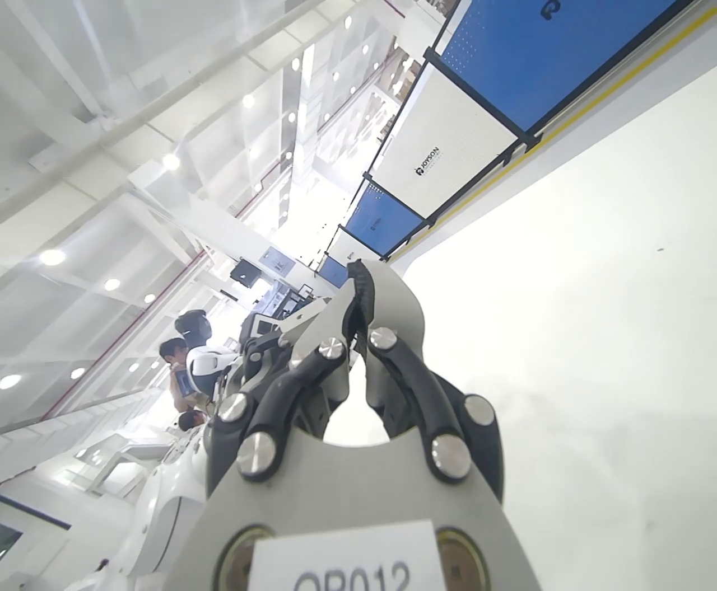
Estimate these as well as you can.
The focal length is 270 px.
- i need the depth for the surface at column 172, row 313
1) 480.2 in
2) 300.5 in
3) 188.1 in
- 2)
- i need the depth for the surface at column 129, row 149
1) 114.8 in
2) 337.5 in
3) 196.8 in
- 3)
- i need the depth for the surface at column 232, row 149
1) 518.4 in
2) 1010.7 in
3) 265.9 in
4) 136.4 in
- 3)
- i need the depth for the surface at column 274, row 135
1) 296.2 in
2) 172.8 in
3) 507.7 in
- 1)
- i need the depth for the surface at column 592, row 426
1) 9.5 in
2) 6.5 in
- 2)
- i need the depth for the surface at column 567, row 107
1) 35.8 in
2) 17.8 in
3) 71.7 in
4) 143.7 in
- 3)
